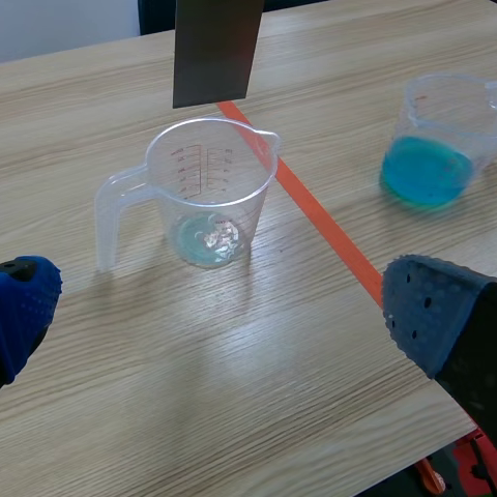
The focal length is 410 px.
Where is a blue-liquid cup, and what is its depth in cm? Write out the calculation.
Location: (441, 140)
Opposite edges: (443, 205), (456, 76)
Size in the image = sqrt((456 - 443)^2 + (205 - 76)^2) = 130 px
Actual size: about 11.4 cm
Depth = focal length * actual size / size in the image = 410 * 11.4 / 130 = 36.0 cm
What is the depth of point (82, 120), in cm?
47.3
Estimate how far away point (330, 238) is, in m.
0.36
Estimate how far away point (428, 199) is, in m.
0.37
